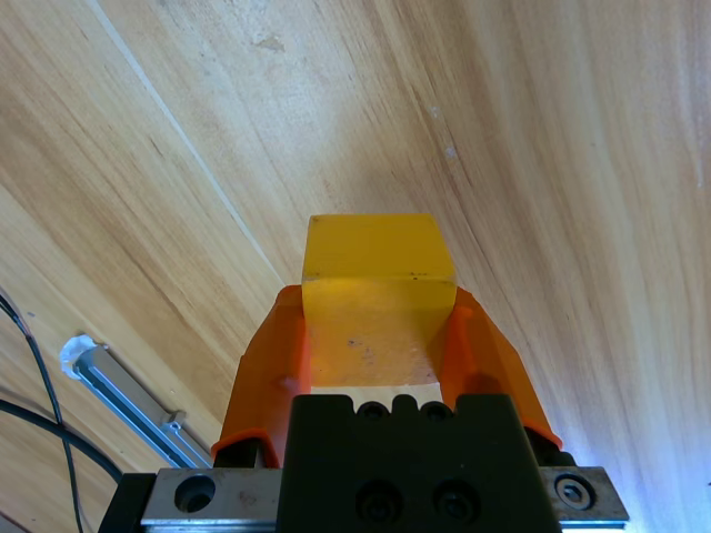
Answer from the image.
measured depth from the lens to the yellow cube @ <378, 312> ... 122 mm.
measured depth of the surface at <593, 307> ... 227 mm.
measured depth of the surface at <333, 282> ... 116 mm.
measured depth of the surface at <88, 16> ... 165 mm.
